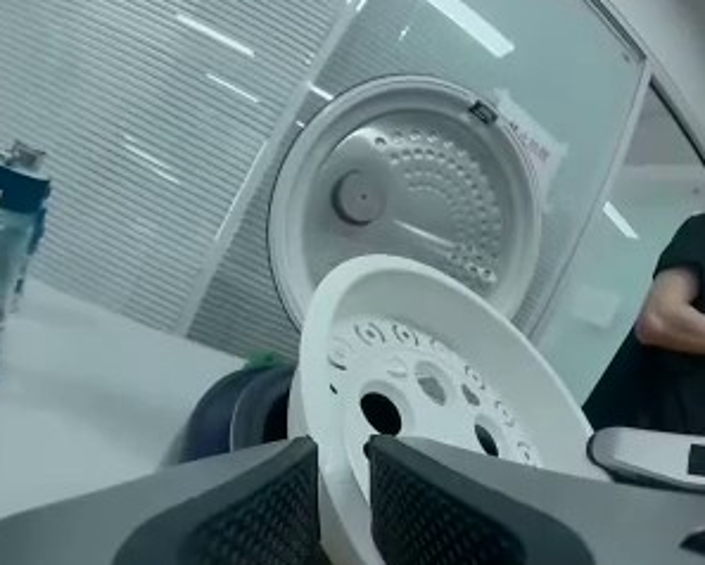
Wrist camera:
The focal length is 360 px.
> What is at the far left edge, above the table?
It is a bluish see-through bottle with a dark blue band near the top.
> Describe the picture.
A gripper is at a white basket with holes in front of an open rice cooker lid, with a white table, glass partitions and a person in dark clothes around it.
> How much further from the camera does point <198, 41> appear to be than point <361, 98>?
519 mm
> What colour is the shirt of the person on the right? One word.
Black
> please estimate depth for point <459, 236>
325 mm
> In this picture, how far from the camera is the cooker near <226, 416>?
163 mm
